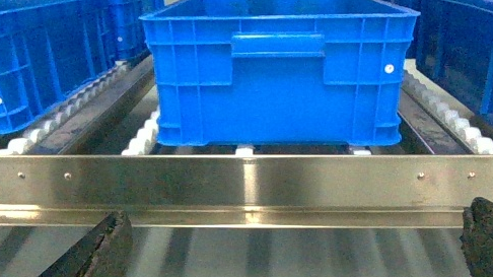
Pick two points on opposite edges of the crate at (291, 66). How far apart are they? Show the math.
True size ≈ 28.9 cm
Opposite edges: (155, 67), (402, 66)
Apparent size = √((402 − 155)² + (67 − 66)²) = 247 px
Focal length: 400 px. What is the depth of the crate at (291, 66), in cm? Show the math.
Distance = focal length × true size ÷ apparent size = 400 × 28.9 ÷ 247 = 46.8 cm
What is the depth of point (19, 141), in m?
0.57
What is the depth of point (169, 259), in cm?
80.3
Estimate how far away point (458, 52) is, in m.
0.68
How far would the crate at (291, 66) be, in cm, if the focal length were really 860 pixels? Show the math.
Distance = focal length × true size ÷ apparent size = 860 × 28.9 ÷ 247 = 100.6 cm
